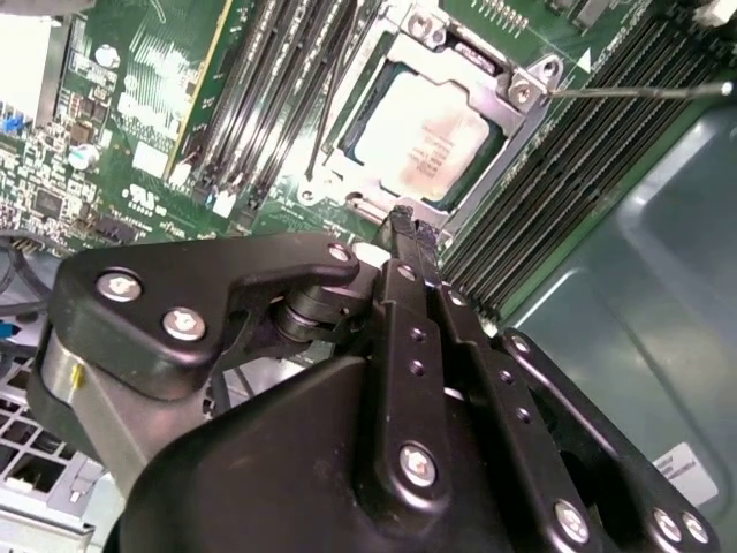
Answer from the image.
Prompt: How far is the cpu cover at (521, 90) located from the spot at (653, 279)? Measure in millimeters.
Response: The distance is about 86 millimeters.

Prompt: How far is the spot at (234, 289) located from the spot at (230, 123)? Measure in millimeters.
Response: The distance is about 121 millimeters.

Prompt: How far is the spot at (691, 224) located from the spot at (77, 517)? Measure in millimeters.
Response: The distance is about 286 millimeters.

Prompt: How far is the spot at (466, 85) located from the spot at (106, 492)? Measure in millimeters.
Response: The distance is about 222 millimeters.

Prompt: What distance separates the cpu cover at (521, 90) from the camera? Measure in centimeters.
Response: About 17.2 centimeters from the camera.

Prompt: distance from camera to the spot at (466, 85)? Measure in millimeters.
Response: Somewhere near 170 millimeters.

